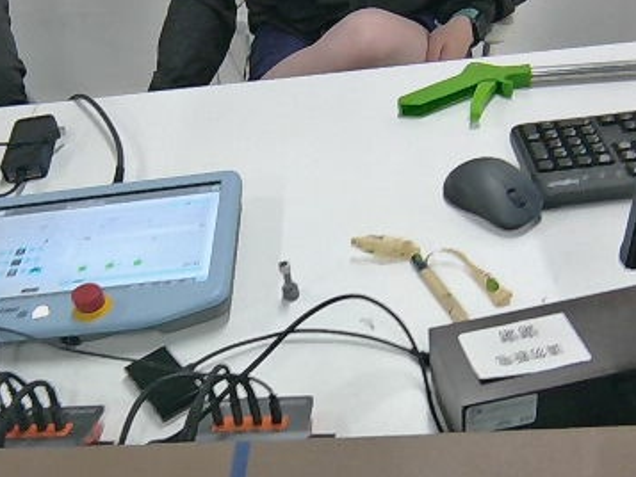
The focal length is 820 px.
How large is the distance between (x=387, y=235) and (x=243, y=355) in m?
0.200

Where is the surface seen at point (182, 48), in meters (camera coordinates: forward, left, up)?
(1.375, 0.224, 0.313)

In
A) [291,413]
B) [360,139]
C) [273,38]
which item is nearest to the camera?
[291,413]

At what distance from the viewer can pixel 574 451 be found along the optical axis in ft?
1.550

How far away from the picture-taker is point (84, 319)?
72.4cm

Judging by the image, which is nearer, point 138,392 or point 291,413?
point 291,413

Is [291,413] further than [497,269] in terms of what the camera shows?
No

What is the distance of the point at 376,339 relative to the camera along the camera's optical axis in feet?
2.318

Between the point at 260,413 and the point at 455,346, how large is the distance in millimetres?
152

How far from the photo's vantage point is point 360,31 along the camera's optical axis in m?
1.283

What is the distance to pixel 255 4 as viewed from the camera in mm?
1575

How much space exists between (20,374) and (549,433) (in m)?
0.469

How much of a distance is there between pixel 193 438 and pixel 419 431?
177 mm

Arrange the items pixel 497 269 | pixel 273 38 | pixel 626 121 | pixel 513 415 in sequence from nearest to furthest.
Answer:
pixel 513 415 < pixel 497 269 < pixel 626 121 < pixel 273 38

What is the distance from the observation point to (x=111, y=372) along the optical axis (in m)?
0.708

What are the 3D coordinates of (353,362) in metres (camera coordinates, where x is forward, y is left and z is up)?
(0.690, -0.030, -0.104)

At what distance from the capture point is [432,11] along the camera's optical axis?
150.6 centimetres

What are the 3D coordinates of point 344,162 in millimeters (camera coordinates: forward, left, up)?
(926, -29, 84)

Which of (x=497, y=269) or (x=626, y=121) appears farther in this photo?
(x=626, y=121)

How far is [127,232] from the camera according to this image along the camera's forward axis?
82.5 centimetres

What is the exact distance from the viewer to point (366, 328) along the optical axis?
71.8 centimetres

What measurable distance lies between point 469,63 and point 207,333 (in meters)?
0.520

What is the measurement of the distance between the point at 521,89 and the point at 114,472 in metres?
0.700
